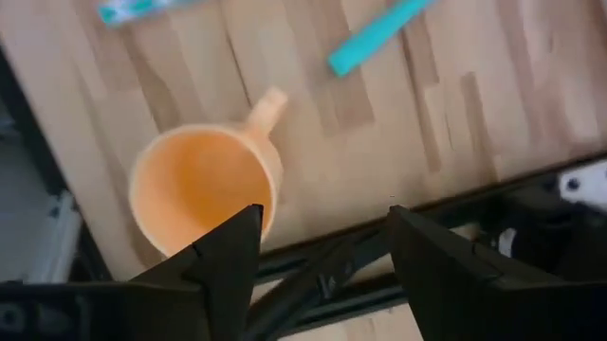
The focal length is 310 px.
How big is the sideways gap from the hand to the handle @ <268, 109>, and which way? 1.5 inches to the left
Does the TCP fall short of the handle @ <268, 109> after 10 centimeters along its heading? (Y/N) Y
